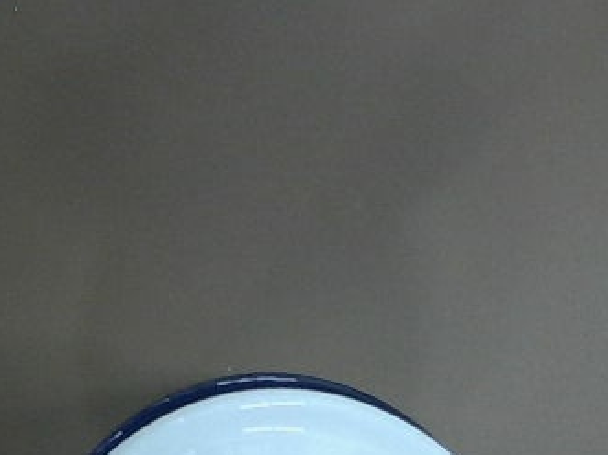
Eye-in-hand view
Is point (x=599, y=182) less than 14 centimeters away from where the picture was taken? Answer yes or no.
no
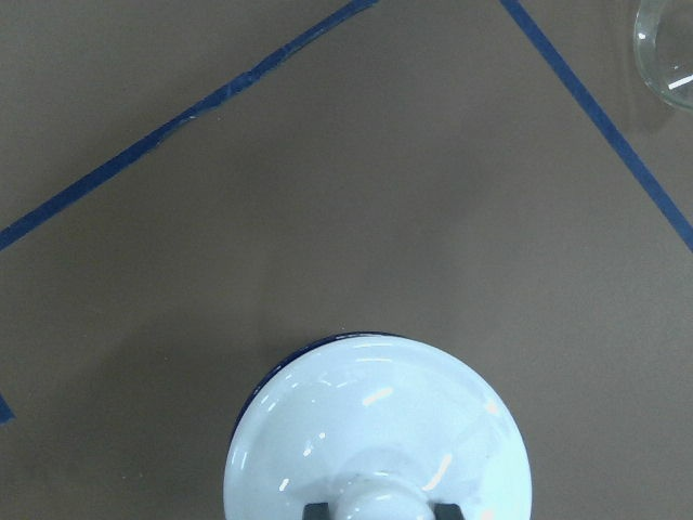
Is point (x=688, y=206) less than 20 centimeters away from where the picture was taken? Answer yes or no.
no
